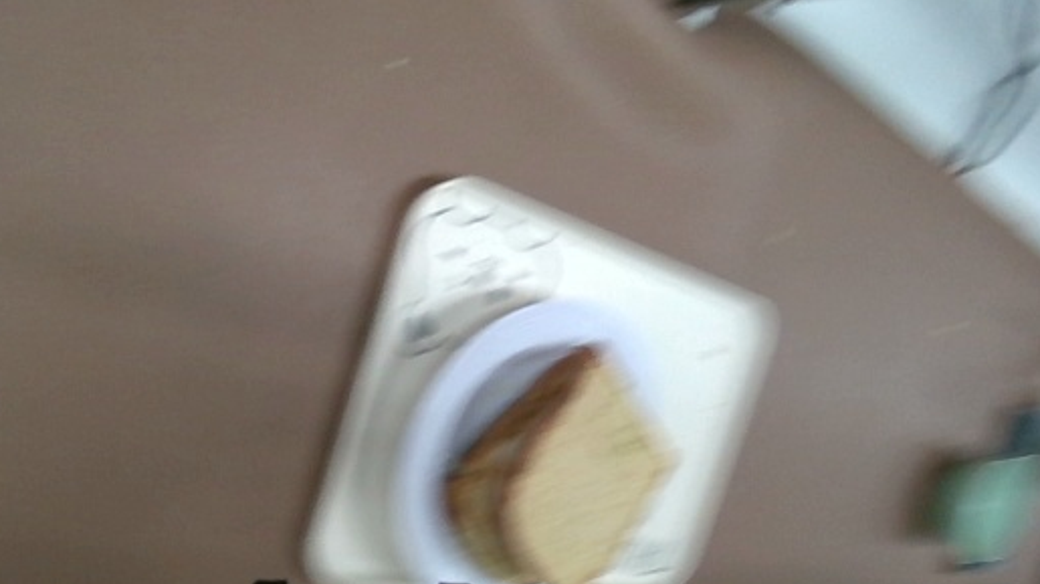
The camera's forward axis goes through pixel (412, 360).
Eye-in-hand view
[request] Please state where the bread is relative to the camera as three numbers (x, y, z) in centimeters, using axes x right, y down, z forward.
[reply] (8.6, 8.7, 49.4)
